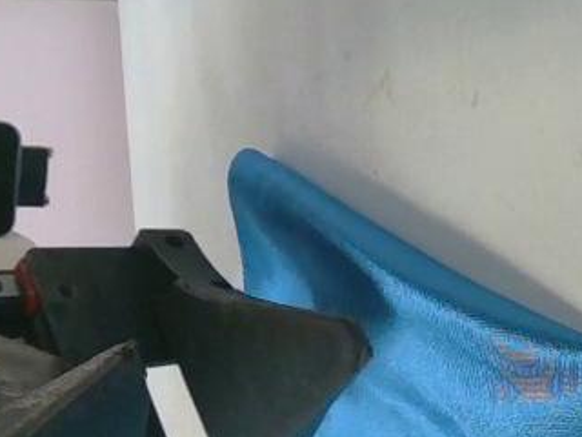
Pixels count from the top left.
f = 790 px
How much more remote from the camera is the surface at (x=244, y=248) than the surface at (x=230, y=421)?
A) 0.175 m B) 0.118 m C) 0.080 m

C) 0.080 m

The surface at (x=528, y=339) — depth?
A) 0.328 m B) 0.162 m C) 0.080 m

B) 0.162 m

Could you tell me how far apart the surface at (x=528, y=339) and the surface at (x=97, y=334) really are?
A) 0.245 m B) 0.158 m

B) 0.158 m

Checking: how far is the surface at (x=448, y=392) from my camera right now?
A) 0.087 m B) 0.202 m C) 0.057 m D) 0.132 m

B) 0.202 m

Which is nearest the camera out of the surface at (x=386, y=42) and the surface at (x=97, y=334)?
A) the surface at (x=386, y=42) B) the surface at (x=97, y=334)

A) the surface at (x=386, y=42)

